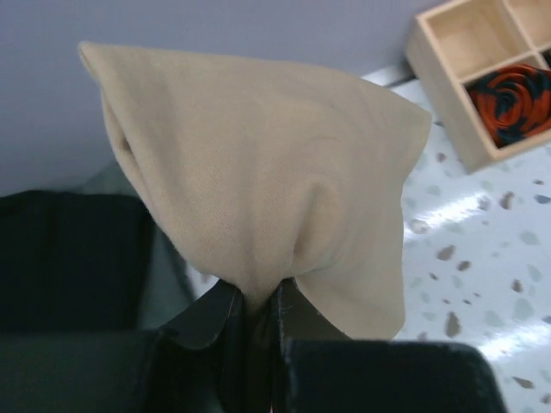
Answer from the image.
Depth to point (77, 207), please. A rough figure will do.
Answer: Point (77, 207) sits about 14 inches away.
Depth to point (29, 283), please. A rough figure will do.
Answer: Point (29, 283) sits about 14 inches away.
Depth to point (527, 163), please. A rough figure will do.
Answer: Point (527, 163) sits about 13 inches away.
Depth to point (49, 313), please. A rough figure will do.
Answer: Point (49, 313) sits about 13 inches away.
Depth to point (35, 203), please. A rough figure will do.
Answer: Point (35, 203) sits about 14 inches away.
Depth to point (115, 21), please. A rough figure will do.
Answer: Point (115, 21) sits about 8 inches away.
